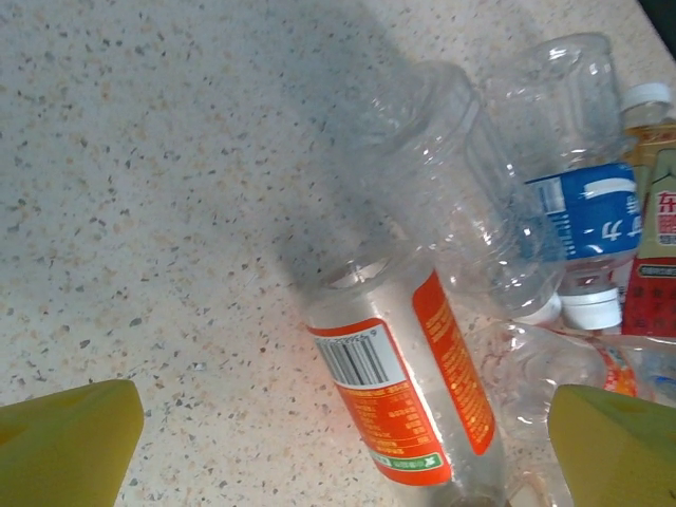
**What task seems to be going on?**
The gripper seems to be about to pick up a plastic bottle.

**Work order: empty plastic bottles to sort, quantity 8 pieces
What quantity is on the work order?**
The work order lists 8 pieces.

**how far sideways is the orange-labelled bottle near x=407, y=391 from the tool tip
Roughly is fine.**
Right: 2 centimetres

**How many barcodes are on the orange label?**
Just one

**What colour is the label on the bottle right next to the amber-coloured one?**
Blue

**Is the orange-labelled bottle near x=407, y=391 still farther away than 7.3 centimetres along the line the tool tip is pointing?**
No

